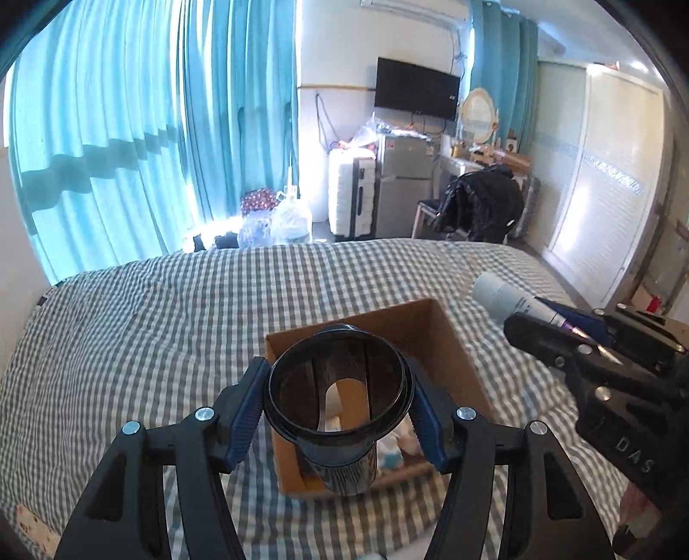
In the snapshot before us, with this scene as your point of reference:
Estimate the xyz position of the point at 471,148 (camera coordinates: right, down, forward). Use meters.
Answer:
(1.132, -1.212, 1.728)

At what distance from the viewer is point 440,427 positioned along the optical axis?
7.1cm

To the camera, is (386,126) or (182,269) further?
(386,126)

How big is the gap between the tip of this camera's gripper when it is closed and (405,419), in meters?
0.201

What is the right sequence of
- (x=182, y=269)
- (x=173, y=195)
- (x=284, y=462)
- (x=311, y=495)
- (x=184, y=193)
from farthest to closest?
(x=184, y=193)
(x=173, y=195)
(x=182, y=269)
(x=284, y=462)
(x=311, y=495)

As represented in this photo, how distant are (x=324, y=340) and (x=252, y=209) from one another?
2.064 meters

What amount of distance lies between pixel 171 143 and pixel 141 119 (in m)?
0.486

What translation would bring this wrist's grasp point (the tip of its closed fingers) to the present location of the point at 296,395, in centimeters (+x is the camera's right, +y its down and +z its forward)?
(-1.7, 1.1, -1.6)

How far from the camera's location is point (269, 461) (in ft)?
0.931

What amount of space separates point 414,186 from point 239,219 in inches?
56.71

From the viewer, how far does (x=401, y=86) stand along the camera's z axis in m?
1.479

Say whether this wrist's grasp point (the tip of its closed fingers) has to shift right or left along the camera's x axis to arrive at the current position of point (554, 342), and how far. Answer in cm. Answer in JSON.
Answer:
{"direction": "right", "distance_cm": 9.6}

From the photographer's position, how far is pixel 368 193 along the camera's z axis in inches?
66.92

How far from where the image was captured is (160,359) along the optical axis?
0.335m

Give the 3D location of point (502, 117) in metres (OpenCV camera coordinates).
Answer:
(1.525, -1.612, 1.627)

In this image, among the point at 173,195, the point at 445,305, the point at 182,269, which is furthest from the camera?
the point at 173,195

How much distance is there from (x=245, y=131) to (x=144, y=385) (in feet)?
6.736

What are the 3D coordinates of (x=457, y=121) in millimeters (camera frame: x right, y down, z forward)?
(1028, -1454, 1687)

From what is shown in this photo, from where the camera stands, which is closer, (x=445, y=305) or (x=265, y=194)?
(x=445, y=305)

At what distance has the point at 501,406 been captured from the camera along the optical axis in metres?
0.307

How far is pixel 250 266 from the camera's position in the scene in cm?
51.5

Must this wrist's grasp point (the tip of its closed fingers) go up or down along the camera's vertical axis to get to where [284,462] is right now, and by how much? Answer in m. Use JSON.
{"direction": "down", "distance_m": 0.123}

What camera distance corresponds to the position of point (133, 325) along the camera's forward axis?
0.379m

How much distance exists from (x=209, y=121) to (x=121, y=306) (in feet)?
6.012

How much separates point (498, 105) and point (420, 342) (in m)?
2.503

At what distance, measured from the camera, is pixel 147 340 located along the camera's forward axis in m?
0.358

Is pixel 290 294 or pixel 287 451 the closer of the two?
pixel 287 451
